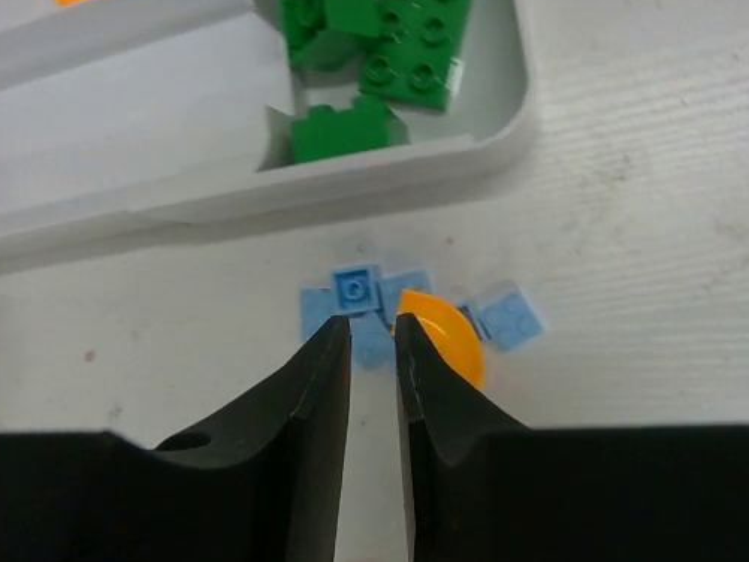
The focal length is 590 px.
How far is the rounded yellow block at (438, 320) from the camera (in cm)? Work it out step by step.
Actual size: about 3.6 cm
Edge pixels: (409, 290), (484, 370)
Size in the image = sqrt((484 - 409)^2 + (370 - 290)^2) = 110 px
Distance = focal length * actual size / size in the image = 590 * 3.6 / 110 = 19.3 cm
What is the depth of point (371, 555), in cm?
21.4
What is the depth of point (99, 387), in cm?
24.8
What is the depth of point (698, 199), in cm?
18.9
